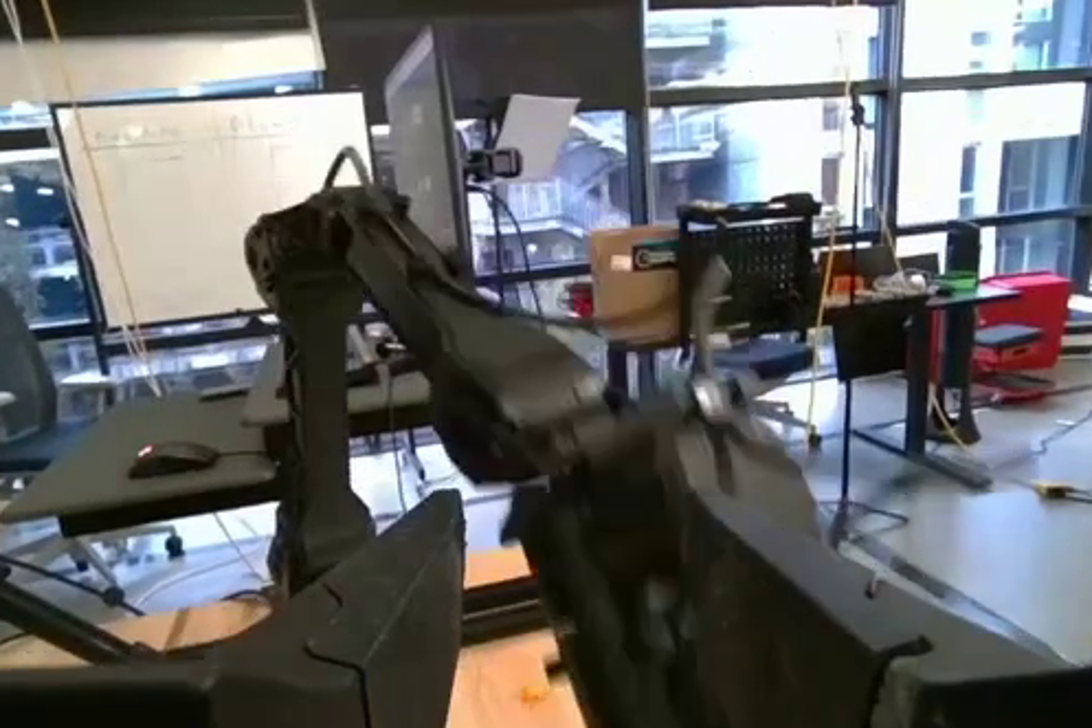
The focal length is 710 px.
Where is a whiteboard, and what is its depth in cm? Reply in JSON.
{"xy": [207, 163], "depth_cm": 291.9}
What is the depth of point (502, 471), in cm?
30.8
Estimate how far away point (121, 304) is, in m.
2.913
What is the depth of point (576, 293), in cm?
294.2
